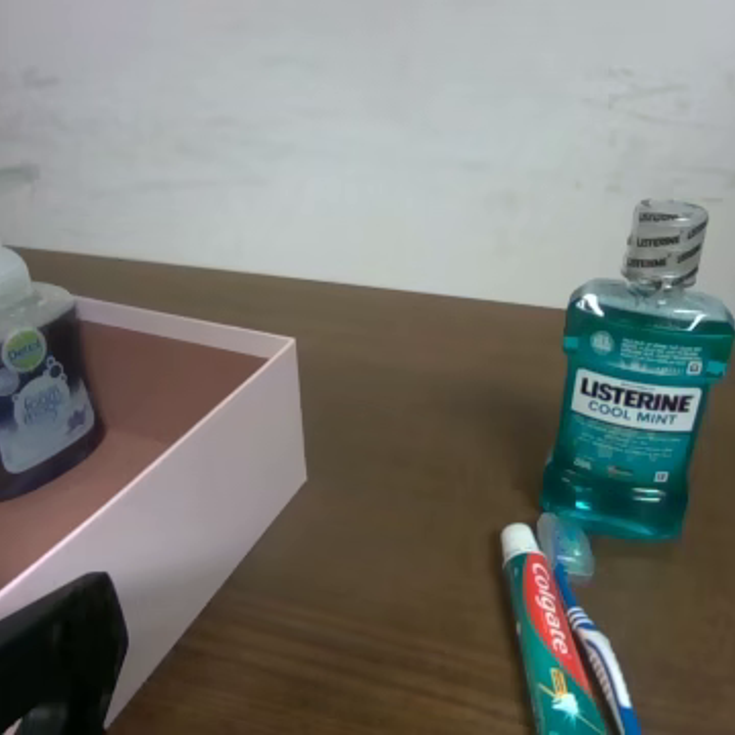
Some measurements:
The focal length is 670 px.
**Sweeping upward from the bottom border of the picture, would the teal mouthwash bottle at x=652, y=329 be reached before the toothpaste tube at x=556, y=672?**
no

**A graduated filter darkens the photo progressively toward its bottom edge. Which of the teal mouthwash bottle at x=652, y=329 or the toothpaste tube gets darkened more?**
the toothpaste tube

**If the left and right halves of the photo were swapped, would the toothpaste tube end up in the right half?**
no

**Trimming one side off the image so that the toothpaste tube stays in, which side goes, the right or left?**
left

